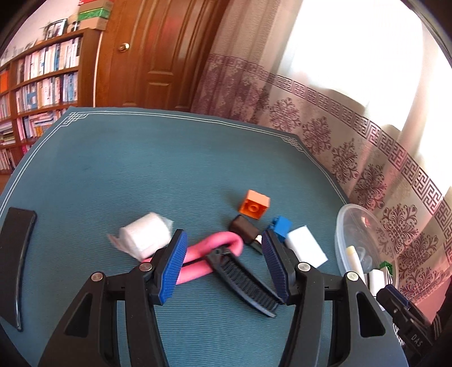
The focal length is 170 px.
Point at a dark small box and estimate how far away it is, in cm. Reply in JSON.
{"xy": [244, 229], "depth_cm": 20.3}
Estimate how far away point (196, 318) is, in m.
0.13
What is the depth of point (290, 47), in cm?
45.4
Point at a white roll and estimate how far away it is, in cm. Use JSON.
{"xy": [145, 237], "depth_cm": 14.2}
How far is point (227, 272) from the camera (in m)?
0.15
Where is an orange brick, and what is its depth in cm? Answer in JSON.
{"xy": [254, 205], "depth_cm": 23.0}
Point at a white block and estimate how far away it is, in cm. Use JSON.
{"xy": [306, 250], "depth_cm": 19.1}
